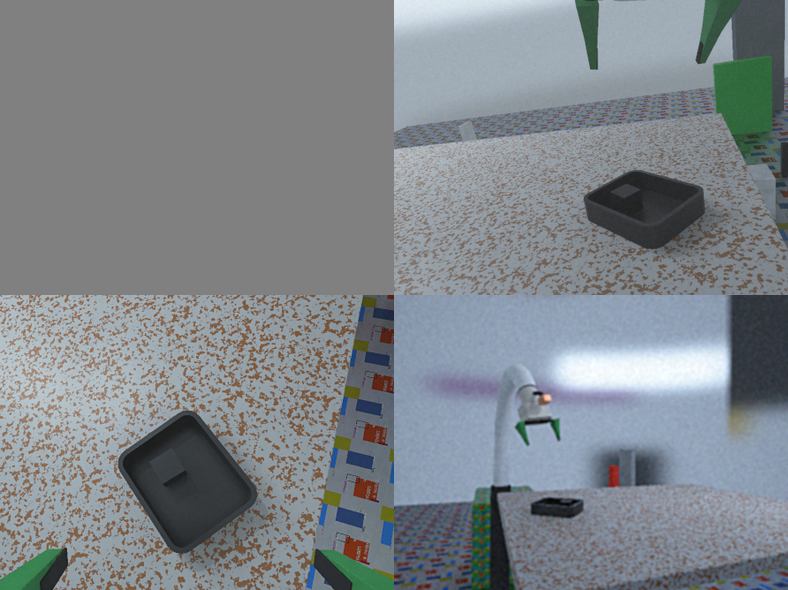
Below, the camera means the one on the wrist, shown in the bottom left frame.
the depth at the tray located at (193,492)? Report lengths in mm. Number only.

331

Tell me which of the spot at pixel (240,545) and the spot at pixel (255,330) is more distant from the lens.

spot at pixel (255,330)

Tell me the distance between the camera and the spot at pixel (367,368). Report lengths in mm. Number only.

1271

